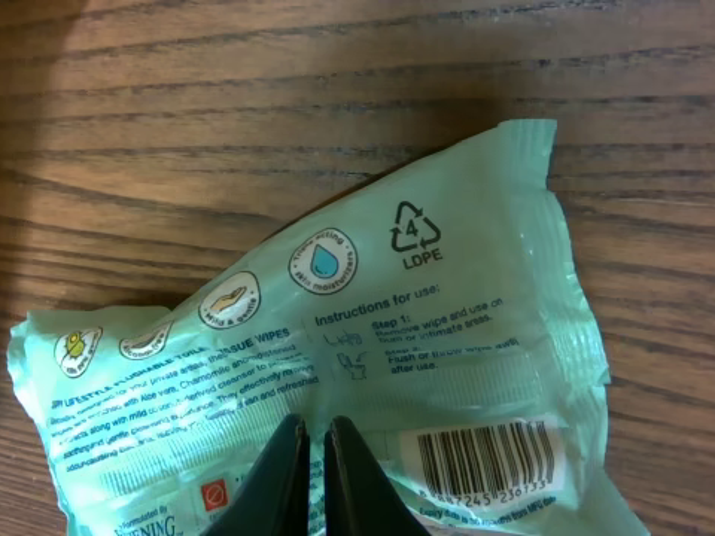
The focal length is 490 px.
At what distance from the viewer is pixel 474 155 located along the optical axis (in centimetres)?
8.6

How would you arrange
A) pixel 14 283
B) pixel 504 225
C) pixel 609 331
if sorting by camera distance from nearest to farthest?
pixel 504 225
pixel 609 331
pixel 14 283

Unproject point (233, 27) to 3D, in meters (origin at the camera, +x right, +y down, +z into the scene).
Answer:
(-0.026, -0.050, 0.097)

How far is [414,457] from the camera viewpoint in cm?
8.5

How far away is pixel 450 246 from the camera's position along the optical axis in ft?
0.278

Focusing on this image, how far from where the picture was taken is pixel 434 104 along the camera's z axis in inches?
3.81

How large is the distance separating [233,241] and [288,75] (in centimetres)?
4.0

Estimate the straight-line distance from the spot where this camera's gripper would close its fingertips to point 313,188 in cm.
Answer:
5.3

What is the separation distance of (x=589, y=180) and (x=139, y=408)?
9.9cm

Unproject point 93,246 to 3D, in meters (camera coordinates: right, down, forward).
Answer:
(-0.069, -0.006, 0.119)

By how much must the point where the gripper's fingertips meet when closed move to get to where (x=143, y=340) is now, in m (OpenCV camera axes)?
(-0.035, -0.020, 0.000)

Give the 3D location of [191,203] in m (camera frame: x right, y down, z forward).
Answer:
(-0.039, -0.015, 0.111)

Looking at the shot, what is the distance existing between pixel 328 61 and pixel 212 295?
5.3cm

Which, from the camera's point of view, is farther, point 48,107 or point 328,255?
point 48,107

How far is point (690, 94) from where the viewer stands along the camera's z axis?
3.56 inches

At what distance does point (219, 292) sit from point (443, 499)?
0.182ft

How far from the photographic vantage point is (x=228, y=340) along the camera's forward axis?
0.298 feet

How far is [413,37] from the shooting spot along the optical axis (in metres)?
0.093

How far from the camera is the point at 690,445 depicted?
0.368ft

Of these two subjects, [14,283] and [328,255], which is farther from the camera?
[14,283]

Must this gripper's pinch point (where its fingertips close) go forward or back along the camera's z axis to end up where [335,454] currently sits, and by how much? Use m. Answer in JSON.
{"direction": "back", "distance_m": 0.018}

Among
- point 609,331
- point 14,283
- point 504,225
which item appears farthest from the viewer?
point 14,283

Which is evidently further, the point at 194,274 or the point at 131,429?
the point at 194,274

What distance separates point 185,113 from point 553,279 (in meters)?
0.083

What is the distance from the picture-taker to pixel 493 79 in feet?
0.308

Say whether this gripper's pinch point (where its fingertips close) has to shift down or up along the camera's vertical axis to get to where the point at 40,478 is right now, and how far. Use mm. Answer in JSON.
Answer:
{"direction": "down", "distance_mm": 36}
